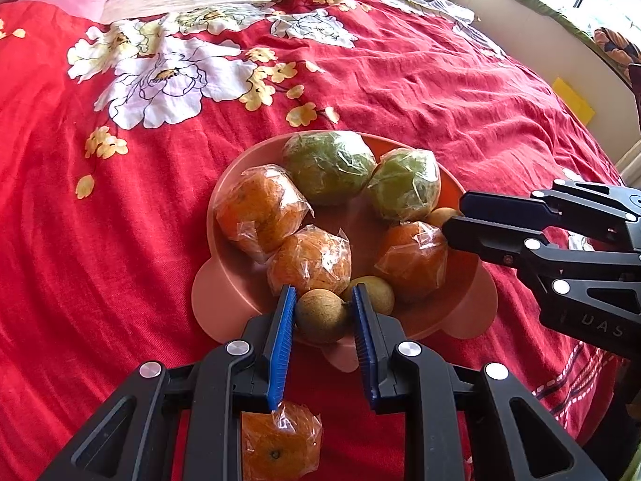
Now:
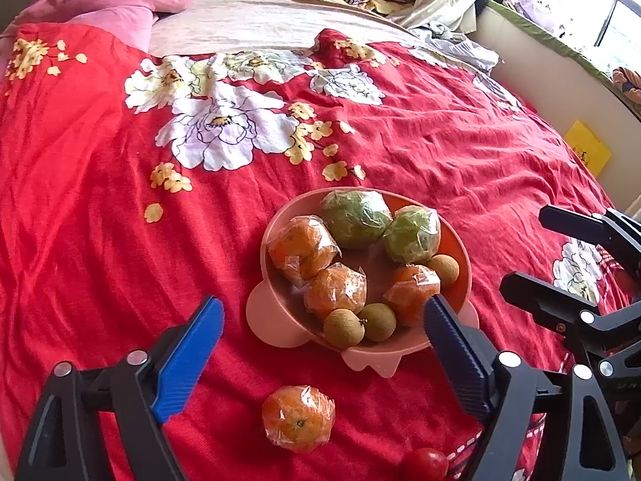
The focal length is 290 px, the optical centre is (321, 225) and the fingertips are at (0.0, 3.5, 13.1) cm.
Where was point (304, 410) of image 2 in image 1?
[278, 436]
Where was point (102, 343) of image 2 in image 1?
[42, 354]
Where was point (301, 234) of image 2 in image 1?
[256, 190]
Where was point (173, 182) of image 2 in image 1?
[106, 147]
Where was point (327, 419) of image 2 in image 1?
[312, 444]
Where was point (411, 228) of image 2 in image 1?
[403, 175]
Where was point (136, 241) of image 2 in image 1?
[64, 224]
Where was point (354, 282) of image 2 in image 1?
[334, 250]
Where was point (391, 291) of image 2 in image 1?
[384, 259]
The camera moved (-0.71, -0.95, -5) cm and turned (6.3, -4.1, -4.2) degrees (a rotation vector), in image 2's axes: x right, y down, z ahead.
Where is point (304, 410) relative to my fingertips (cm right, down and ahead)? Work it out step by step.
In image 1: (278, 436)
Lens distortion: noticeable, but triangulation still works here
Without the rotation = (278, 436) rotated by (-6.3, 4.1, 4.2) degrees = (278, 483)
Disparity in y = 483 - 410 = 73 px
Pixels from centre = 483 - 225 = 258 px
Depth = (focal length * move down - pixels from centre * move ahead) / disparity = (290 * (-0.95) - 258 * (-5)) / 73 = (-275.5 - (-1290)) / 73 = 1014.5 / 73 = 13.9 cm
Right of the camera ~ -1.0 cm
Down from the camera ~ 10.4 cm
Offset = (right, down, depth) - fingertips = (-1.0, 10.4, 13.9) - (0.0, 3.5, 13.1) = (-1.0, 6.9, 0.8) cm
Would the fingertips close on that exact spot? no
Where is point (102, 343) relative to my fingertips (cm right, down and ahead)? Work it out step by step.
In image 1: (42, 354)
Lens distortion: too large to triangulate
Estimated depth ~ 14.3 cm
Right of the camera ~ -14.9 cm
Down from the camera ~ 8.1 cm
Offset = (right, down, depth) - fingertips = (-14.9, 8.1, 14.3) - (0.0, 3.5, 13.1) = (-14.9, 4.6, 1.2) cm
Would the fingertips close on that exact spot? no
